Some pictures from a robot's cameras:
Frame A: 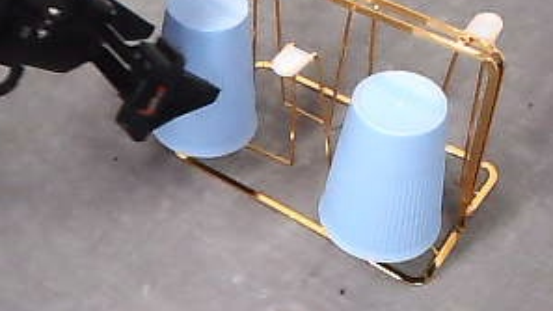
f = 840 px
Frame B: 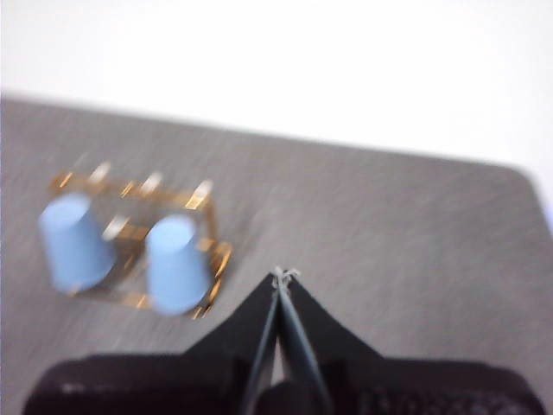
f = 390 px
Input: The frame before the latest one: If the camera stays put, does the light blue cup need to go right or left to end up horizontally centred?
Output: Left.
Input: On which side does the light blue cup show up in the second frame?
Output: Left.
